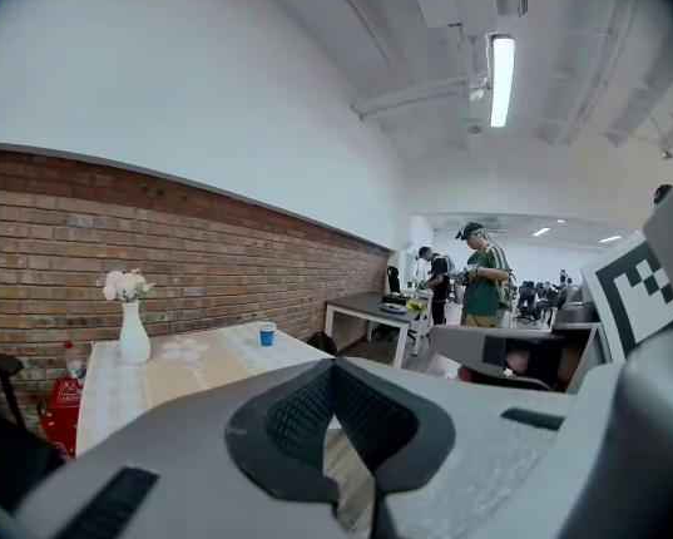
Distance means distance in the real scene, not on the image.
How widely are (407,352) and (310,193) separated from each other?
2.34 meters

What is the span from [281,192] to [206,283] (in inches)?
27.03

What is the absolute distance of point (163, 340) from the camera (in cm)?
58.0

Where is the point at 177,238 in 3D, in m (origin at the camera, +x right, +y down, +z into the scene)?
(-0.767, -0.148, 0.743)

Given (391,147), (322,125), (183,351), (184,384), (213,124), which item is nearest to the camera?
(184,384)

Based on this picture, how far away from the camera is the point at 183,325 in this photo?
0.79 m

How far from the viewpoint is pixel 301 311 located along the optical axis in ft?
5.09

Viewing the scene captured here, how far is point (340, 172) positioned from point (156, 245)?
1.46 meters

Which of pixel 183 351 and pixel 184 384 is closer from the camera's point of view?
pixel 184 384

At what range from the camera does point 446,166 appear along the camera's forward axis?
2.71m

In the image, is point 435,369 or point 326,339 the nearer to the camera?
point 326,339

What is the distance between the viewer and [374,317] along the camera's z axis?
153.9 cm

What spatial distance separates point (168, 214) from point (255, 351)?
0.75 m

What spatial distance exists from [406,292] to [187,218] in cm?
292.6

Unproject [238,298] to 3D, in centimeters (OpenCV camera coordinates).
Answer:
(-59.3, 18.1, 106.5)

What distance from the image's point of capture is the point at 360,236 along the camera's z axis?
6.547ft

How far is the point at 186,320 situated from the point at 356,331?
206.8 cm

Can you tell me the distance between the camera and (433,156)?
2.80 metres

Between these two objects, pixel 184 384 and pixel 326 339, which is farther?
pixel 326 339

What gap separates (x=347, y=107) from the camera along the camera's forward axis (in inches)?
61.15

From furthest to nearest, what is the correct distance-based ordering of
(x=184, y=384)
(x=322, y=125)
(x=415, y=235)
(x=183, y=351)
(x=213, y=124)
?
(x=415, y=235) > (x=322, y=125) > (x=213, y=124) > (x=183, y=351) > (x=184, y=384)

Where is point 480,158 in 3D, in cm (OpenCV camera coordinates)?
(235.2, -178.4, 240.6)

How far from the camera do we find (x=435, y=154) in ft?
9.13
